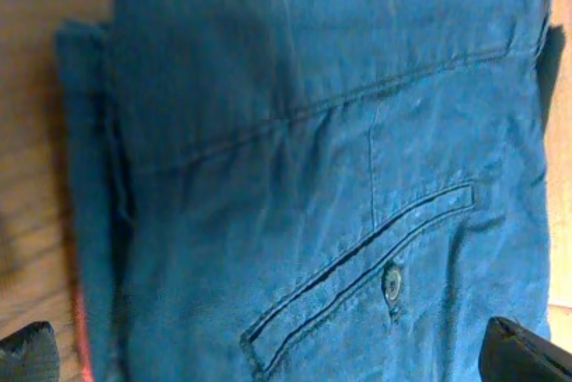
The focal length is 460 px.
### For alignment with the blue fabric seen at (304, 114), is a left correction of the hand required?
[A] No
[B] Yes
[A] No

### tcp to the blue fabric seen at (304, 114) along the approach axis, how far
[A] 11.1 inches
[B] 5.1 inches
[C] 2.4 inches
[D] 23.8 inches
[C] 2.4 inches

### Going by the picture from the wrist, should the gripper shift up or shift down to point at the blue fabric seen at (304, 114)?
[A] down
[B] up
[B] up

